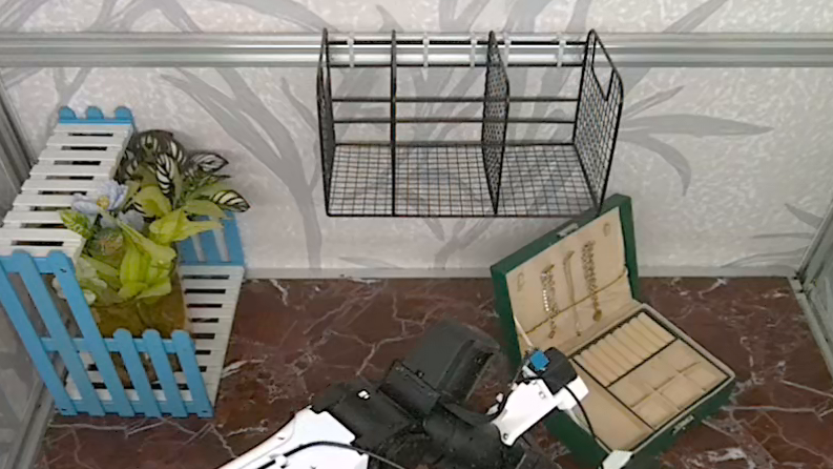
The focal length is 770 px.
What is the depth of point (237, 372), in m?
1.11
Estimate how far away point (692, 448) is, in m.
1.03
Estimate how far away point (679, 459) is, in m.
1.02
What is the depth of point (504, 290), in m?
0.97
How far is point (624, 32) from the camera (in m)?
0.97
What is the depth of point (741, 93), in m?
1.04
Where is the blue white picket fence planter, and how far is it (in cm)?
(33, 270), 86.7 cm
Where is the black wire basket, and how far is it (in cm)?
(412, 126), 106.5 cm
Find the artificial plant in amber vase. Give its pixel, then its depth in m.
(132, 233), 0.904 m
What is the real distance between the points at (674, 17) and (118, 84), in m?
0.72
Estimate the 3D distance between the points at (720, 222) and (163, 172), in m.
0.83
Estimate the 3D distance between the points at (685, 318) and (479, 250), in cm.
33.5
